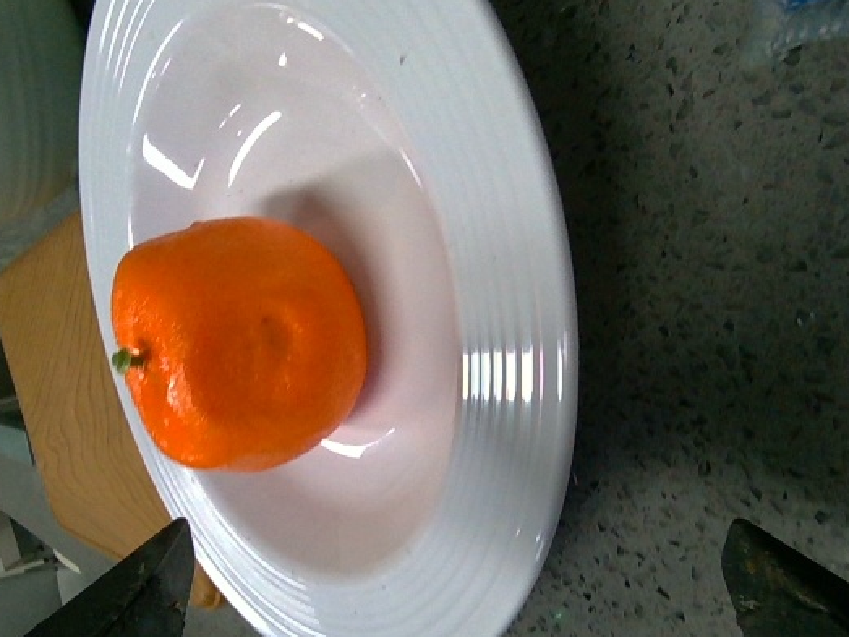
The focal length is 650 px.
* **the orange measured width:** 7 centimetres
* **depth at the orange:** 16 centimetres
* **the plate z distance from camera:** 12 centimetres
